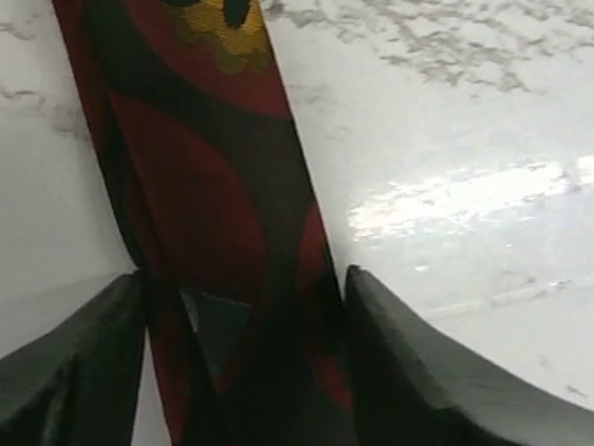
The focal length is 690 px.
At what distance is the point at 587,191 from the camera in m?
0.157

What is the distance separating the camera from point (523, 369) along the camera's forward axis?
0.168 m

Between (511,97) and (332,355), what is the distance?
0.227 ft

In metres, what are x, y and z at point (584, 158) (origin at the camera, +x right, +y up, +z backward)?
(0.063, 0.014, -0.155)

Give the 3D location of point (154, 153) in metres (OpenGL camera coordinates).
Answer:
(-0.030, 0.014, -0.140)

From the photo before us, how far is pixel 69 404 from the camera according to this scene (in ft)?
0.282

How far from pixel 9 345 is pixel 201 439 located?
0.049 m

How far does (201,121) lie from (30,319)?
0.060 metres

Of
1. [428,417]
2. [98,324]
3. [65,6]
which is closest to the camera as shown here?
[428,417]

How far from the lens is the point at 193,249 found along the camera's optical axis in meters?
0.146

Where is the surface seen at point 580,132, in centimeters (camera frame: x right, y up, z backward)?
(6.2, 2.0, -15.4)

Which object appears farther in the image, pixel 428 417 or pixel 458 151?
pixel 458 151

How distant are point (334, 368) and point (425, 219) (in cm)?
3.9

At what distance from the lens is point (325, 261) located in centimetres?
15.2

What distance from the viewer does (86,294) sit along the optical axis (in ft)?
0.494

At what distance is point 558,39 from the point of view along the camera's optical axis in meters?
0.147

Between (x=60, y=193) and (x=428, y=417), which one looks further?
(x=60, y=193)

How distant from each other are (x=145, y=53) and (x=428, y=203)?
6.9 centimetres

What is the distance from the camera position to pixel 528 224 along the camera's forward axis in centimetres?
15.8

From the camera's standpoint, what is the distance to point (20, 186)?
0.467ft

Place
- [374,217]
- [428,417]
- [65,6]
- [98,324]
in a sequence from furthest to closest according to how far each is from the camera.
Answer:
[374,217]
[65,6]
[98,324]
[428,417]

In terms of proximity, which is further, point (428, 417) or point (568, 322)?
point (568, 322)
